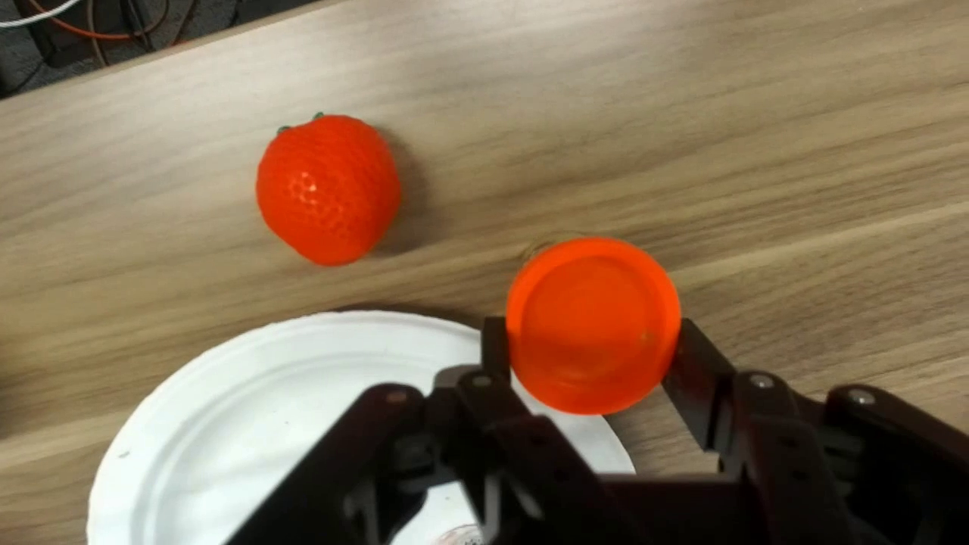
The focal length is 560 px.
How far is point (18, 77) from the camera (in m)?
1.23
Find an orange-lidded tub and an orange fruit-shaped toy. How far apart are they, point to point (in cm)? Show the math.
Orange-lidded tub: at (594, 323), depth ≈ 15.9 cm
Orange fruit-shaped toy: at (328, 190), depth ≈ 15.8 cm
Difference across the image ≈ 8.5 cm
Depth difference = 15.9 - 15.8 = 0.1 cm
Straight-line distance = √(difference across the image² + depth difference²) = √(8.5² + 0.1²) = 8.5 cm
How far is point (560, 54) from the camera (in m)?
0.19
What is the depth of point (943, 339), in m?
0.22
